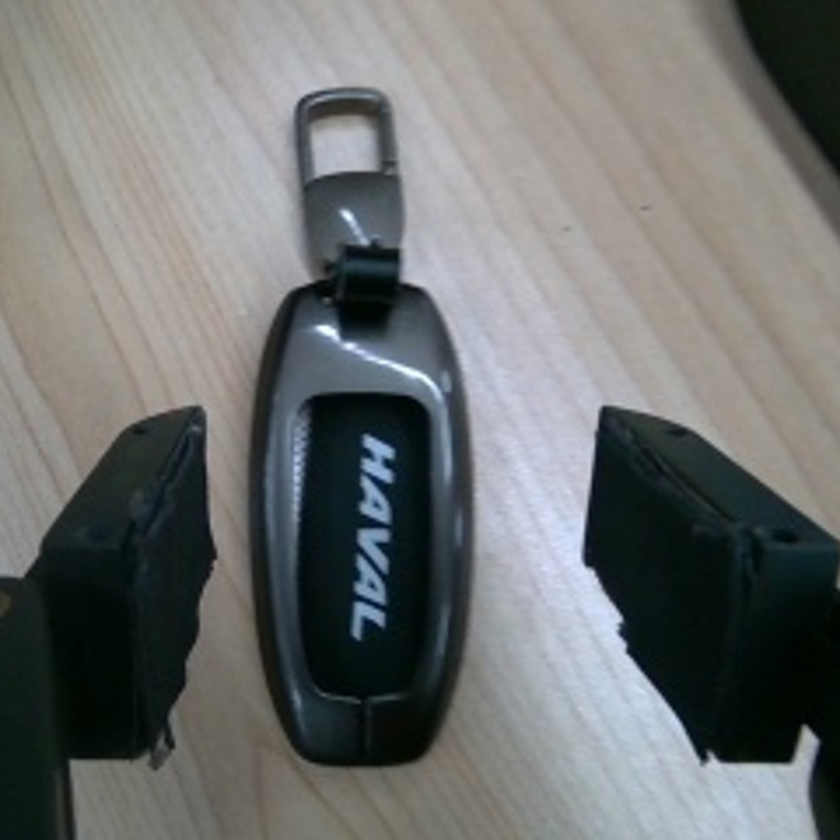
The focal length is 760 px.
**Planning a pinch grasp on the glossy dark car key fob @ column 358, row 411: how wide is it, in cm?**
~4 cm

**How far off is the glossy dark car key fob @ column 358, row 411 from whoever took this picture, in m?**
~0.14 m

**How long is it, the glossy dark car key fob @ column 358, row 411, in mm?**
~137 mm

